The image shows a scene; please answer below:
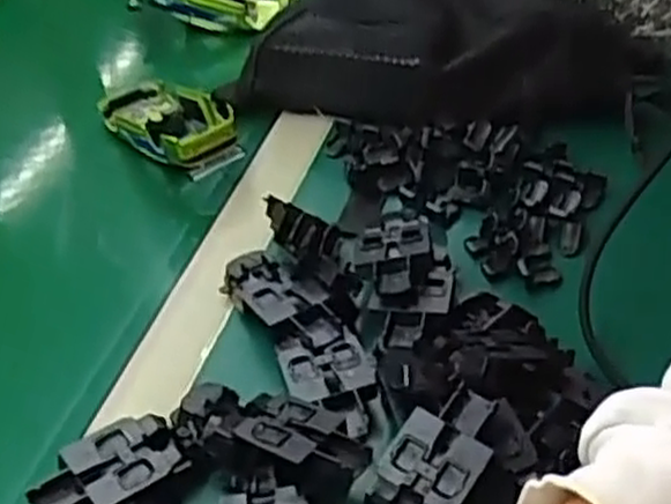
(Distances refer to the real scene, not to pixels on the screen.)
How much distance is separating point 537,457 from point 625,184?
0.233m

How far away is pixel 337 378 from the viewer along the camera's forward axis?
45.0cm

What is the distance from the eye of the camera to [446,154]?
1.909ft

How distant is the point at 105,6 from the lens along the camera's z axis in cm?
91.4

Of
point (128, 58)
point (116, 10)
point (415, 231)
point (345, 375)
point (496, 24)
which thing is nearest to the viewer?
point (345, 375)

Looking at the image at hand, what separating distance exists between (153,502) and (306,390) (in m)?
0.091

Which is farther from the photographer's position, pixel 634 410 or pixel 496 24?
pixel 496 24

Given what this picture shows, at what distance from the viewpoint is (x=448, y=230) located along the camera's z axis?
562 mm

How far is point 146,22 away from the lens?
77.1 cm

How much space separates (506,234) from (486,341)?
0.345ft

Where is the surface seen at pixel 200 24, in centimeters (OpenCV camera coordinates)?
(-11.0, -18.8, 76.3)

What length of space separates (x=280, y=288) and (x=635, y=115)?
29.5 cm

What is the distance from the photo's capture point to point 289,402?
1.421 ft

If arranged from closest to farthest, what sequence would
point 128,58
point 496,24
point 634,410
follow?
point 634,410
point 496,24
point 128,58

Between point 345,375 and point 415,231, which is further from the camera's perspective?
point 415,231

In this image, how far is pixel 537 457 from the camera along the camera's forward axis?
406mm

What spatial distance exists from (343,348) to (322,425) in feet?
0.176

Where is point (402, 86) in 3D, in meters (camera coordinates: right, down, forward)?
(0.047, -0.114, 0.613)

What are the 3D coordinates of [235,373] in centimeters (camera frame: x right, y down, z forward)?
(-5.7, 7.1, 50.5)

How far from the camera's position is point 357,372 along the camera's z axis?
45.4 centimetres

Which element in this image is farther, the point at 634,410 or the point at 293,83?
the point at 293,83

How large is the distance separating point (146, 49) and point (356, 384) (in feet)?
1.435

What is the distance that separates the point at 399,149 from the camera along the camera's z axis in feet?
1.936
